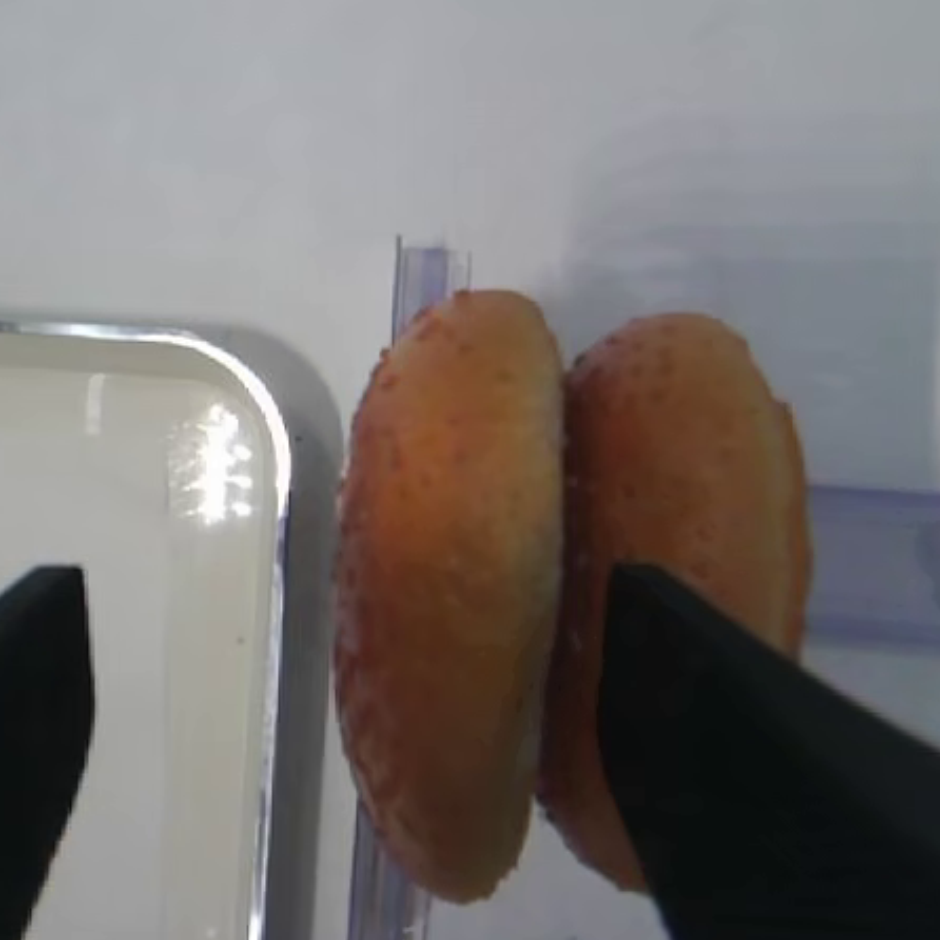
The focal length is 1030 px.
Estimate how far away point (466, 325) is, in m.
0.146
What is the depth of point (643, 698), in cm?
10.6
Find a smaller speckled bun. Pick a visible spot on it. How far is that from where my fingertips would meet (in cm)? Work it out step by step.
Where the fingertips would meet: pixel (343, 631), depth ≈ 12.2 cm
Smaller speckled bun: pixel (452, 490), depth ≈ 12.7 cm
Forward = object depth − fingertip depth = 12.7 − 12.2 = 0.5 cm
Right of the fingertips ≈ 1.3 cm
Down from the fingertips ≈ -1.7 cm
Distance = √(forward² + right² + down²) = √(0.5² + 1.3² + (-1.7)²) = 2.2 cm
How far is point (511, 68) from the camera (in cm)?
23.0
